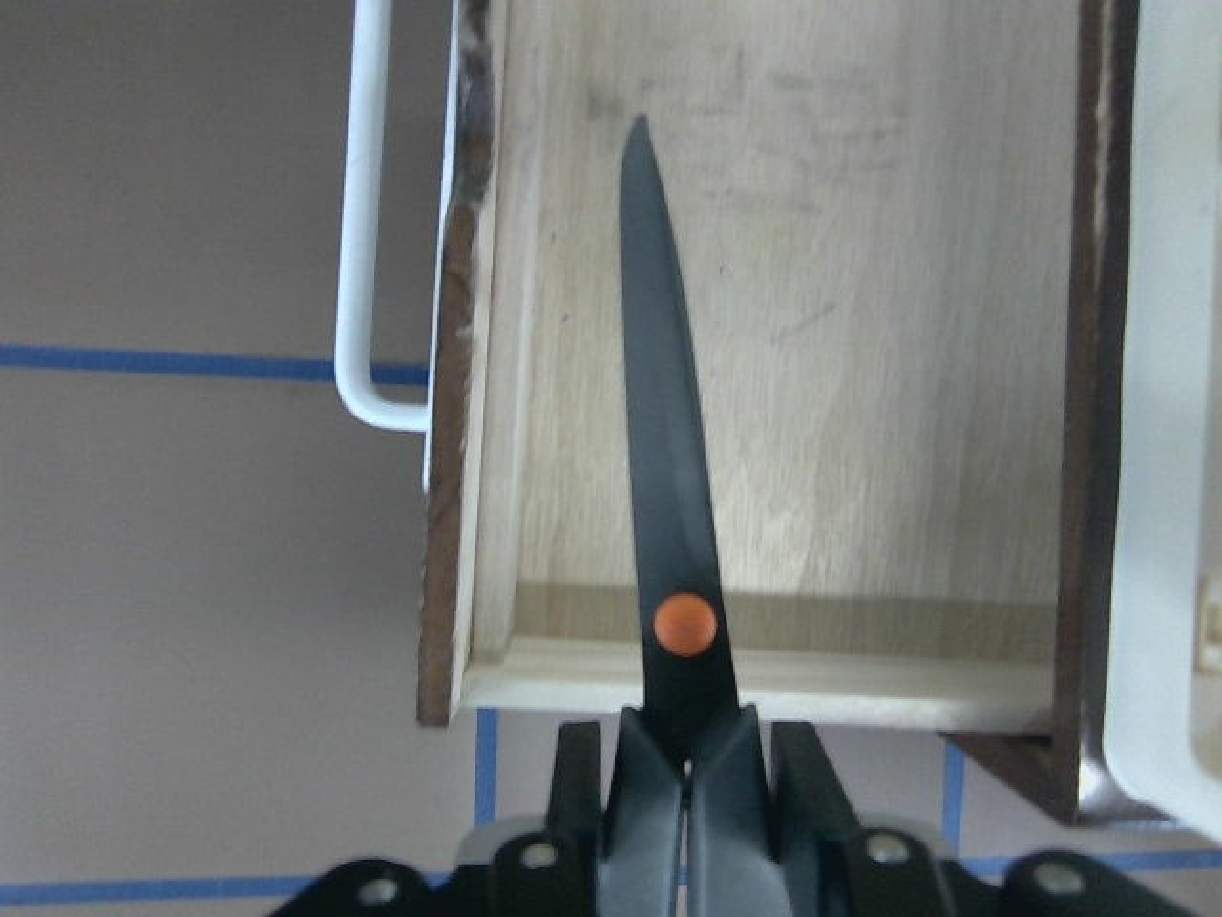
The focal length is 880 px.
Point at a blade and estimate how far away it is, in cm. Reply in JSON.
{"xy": [690, 692], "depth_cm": 14.7}
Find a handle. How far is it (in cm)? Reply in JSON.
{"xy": [371, 29], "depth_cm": 26.5}
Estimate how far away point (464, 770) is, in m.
0.425
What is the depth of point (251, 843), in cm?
41.5
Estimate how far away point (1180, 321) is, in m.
0.209
